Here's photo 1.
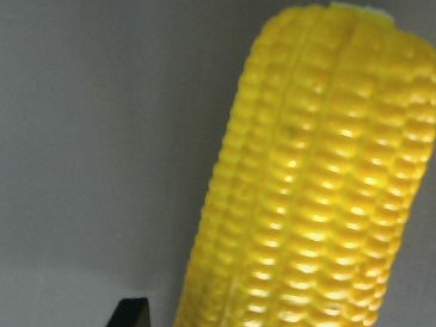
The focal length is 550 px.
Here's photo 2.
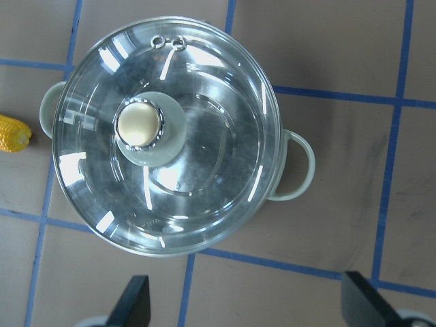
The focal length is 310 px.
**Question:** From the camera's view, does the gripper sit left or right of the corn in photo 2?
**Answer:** right

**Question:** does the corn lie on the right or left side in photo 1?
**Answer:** right

